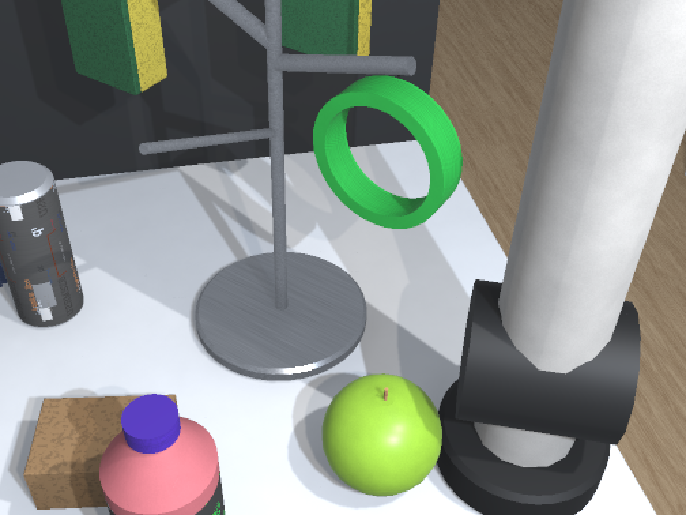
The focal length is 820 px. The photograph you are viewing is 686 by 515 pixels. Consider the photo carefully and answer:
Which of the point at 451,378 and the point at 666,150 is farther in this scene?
the point at 451,378

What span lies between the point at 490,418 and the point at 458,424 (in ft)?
0.22

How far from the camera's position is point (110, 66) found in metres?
0.63

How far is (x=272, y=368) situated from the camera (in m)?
0.63

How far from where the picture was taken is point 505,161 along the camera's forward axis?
225.6 centimetres

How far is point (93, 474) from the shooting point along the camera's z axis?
53.1 centimetres

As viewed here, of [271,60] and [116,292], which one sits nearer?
[271,60]

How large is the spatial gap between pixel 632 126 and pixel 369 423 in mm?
254

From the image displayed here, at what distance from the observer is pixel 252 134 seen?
54.1 cm

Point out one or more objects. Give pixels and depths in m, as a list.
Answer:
- sponge [110,12]: 0.596 m
- can [31,241]: 0.613 m

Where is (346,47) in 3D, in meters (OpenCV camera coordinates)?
(0.003, -0.157, 0.613)

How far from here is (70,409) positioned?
0.56 metres

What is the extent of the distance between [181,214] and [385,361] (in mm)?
262

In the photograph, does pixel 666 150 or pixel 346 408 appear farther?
pixel 346 408

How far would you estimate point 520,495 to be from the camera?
53.3 centimetres

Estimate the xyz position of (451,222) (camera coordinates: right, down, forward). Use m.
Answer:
(0.105, -0.034, 0.794)

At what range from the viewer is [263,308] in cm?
68.1

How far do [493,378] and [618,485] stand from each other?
166mm
